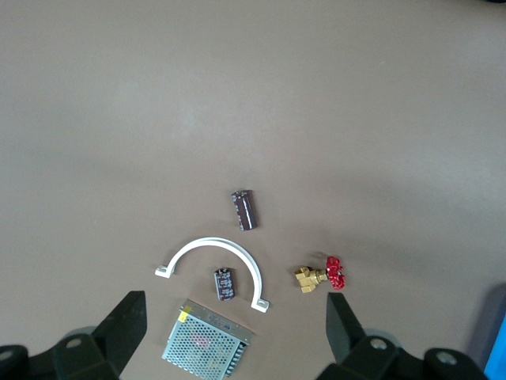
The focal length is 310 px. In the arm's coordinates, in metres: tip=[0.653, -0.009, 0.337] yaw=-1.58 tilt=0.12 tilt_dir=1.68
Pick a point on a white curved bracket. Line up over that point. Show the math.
White curved bracket: pixel (258, 304)
Where the gripper would land: (273, 209)
Gap right in the picture: about -0.026 m
Gap up in the picture: about -0.156 m
Picture right, in the arm's axes = (cos(yaw), sin(yaw)) = (cos(-1.58), sin(-1.58)) = (-0.009, -1.000)
Picture up, in the arm's axes = (-sin(yaw), cos(yaw)) = (1.000, -0.009)
Move = gap right * picture right + gap up * picture up = -0.026 * (-0.009, -1.000) + (-0.156) * (1.000, -0.009) = (-0.156, 0.027) m
New position = tip + move = (0.653, -0.009) + (-0.156, 0.027) = (0.497, 0.018) m
Distance to move = sqrt((-0.156)^2 + 0.027^2) = 0.158 m
Lined up already (within 0.02 m)? 0.158 >= 0.02, so no
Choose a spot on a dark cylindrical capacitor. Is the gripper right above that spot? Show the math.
Dark cylindrical capacitor: pixel (241, 199)
Where the gripper would land: (273, 209)
Gap right in the picture: about -0.050 m
Gap up in the picture: about 0.019 m
Picture right, in the arm's axes = (cos(yaw), sin(yaw)) = (cos(-1.58), sin(-1.58)) = (-0.009, -1.000)
Picture up, in the arm's axes = (-sin(yaw), cos(yaw)) = (1.000, -0.009)
Move = gap right * picture right + gap up * picture up = -0.050 * (-0.009, -1.000) + 0.019 * (1.000, -0.009) = (0.019, 0.050) m
New position = tip + move = (0.653, -0.009) + (0.019, 0.050) = (0.672, 0.041) m
Distance to move = sqrt(0.019^2 + 0.050^2) = 0.053 m
Lined up (within 0.02 m)? 0.053 >= 0.02, so no
